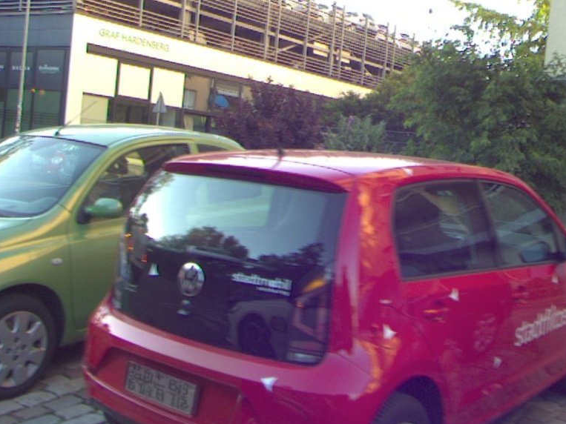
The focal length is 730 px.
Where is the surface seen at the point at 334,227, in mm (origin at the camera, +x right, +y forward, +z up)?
(202, 2808, -55)

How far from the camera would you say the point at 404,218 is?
9.74 ft

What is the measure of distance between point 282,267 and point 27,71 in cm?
2789

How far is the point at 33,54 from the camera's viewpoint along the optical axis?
29.4m

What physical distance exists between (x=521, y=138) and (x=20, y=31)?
2416 cm

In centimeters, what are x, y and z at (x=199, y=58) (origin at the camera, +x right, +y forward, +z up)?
(-366, 3250, 650)

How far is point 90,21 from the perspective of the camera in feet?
93.0

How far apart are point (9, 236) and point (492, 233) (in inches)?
106

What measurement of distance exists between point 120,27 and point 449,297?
28.1m

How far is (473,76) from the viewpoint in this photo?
11545mm

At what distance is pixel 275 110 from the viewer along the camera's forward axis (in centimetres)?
1318

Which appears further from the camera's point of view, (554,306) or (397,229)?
(554,306)

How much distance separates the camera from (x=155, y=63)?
3083 cm

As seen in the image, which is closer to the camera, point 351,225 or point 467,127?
point 351,225

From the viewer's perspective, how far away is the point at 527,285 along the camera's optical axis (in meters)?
3.68

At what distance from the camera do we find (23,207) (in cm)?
473

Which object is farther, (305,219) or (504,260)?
(504,260)

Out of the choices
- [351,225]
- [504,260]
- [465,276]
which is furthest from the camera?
[504,260]

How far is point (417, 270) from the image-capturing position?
2978 mm

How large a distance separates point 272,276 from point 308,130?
28.8 ft

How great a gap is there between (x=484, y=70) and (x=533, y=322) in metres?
8.42

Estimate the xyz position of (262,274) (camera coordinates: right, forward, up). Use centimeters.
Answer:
(-11, 411, -34)

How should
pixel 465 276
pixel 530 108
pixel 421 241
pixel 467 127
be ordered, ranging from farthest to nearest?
pixel 467 127, pixel 530 108, pixel 465 276, pixel 421 241
